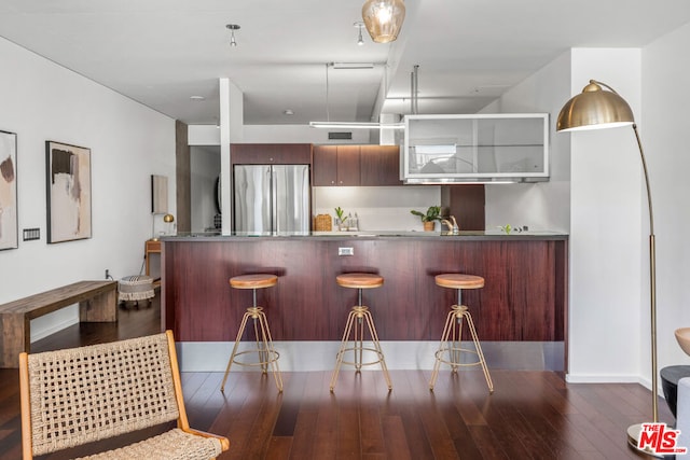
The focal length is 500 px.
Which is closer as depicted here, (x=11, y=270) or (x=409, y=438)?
(x=409, y=438)

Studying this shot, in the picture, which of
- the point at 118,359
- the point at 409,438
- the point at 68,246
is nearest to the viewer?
the point at 118,359

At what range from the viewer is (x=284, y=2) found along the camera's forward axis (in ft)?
11.6

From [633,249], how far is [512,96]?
2.04m

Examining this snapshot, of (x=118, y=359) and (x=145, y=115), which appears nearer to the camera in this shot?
(x=118, y=359)

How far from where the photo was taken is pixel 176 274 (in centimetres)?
405

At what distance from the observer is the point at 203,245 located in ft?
13.2

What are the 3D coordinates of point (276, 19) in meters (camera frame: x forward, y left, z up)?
(3.86, 0.53, 1.63)

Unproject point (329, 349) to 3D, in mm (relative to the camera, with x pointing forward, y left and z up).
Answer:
(4055, 127, -974)

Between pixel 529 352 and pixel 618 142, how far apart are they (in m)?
1.77

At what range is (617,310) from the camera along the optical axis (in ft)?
12.4

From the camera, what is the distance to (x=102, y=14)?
373 centimetres

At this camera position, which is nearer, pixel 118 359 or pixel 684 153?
pixel 118 359

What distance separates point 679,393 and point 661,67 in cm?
250

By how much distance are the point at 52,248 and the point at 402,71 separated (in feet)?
12.6

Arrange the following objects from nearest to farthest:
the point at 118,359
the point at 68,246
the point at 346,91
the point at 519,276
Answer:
the point at 118,359
the point at 519,276
the point at 68,246
the point at 346,91

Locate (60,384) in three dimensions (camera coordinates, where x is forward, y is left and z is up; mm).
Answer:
(1732, 988, -536)

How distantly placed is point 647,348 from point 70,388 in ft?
12.3

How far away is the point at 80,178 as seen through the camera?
5.46 metres

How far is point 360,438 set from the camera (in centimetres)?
281

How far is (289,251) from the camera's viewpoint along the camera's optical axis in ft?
13.3

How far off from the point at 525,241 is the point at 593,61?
144 centimetres

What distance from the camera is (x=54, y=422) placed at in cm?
168
